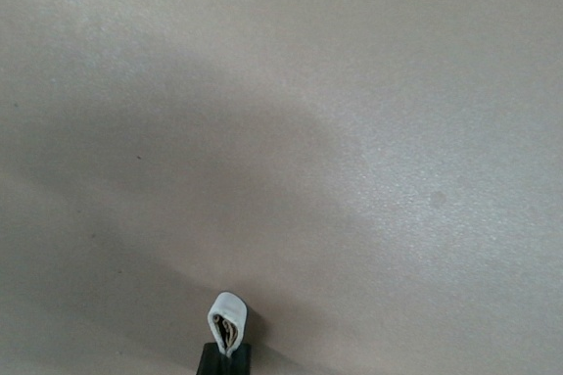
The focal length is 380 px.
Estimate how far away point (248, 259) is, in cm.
15.7
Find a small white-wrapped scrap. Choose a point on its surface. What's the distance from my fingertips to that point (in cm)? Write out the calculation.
Where the fingertips would meet: at (227, 364), depth: about 16.4 cm
Small white-wrapped scrap: at (229, 321), depth: about 15.3 cm
Ahead = object depth - fingertip depth = 15.3 - 16.4 = -1.1 cm
Right of the fingertips: about 0.2 cm
Down from the fingertips: about -2.1 cm
Straight-line distance = sqrt(ahead^2 + right^2 + down^2) = sqrt((-1.1)^2 + 0.2^2 + (-2.1)^2) = 2.4 cm
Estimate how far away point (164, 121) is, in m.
0.149
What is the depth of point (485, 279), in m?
0.150
